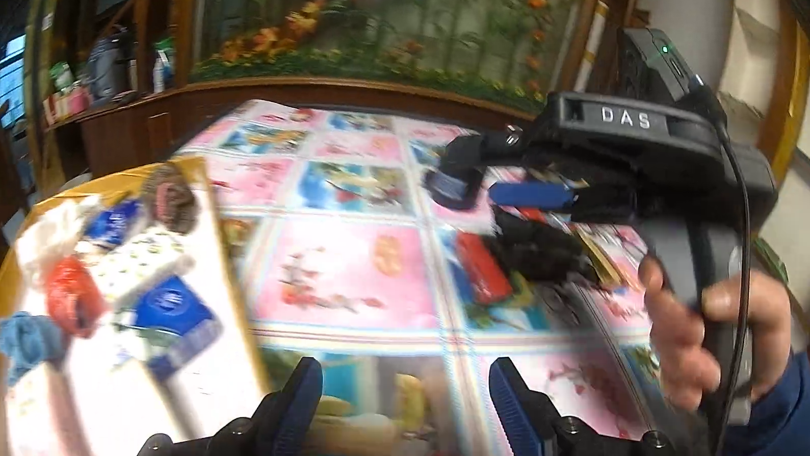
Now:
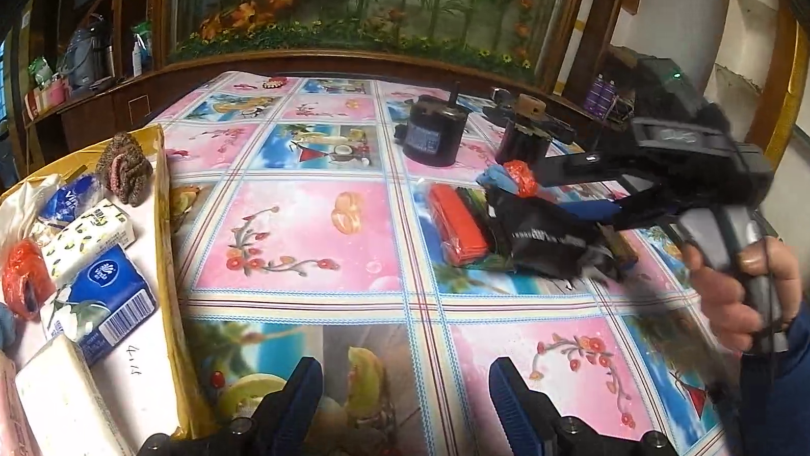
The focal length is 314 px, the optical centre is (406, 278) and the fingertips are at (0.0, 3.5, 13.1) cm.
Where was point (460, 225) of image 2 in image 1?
[484, 268]
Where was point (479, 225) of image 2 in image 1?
[500, 268]
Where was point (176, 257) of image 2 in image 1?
[234, 289]
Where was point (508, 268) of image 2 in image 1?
[525, 306]
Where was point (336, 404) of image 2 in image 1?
[388, 419]
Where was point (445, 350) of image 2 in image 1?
[474, 376]
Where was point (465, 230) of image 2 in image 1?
[488, 272]
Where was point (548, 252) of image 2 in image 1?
[559, 294]
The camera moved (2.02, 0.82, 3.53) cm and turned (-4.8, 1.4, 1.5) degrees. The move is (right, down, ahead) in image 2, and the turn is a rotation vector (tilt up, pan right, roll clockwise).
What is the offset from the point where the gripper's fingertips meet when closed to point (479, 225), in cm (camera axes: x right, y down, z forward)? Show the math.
Same point in image 1: (500, 268)
Lens distortion: too large to triangulate
Estimated depth ≈ 21.7 cm
Right of the camera ≈ 5.2 cm
Down from the camera ≈ -3.8 cm
Offset = (right, down, depth) - fingertips = (5.2, -3.8, 21.7) - (0.0, 3.5, 13.1) = (5.2, -7.3, 8.6) cm
Would closing now pinch that exact spot? no
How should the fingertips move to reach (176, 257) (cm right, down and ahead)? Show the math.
Same point in image 1: (234, 289)
Lens distortion: too large to triangulate
Estimated depth ≈ 17.0 cm
Right of the camera ≈ -15.6 cm
Down from the camera ≈ -1.5 cm
Offset = (right, down, depth) - fingertips = (-15.6, -1.5, 17.0) - (0.0, 3.5, 13.1) = (-15.6, -5.0, 3.9) cm
Would closing now pinch that exact spot? no
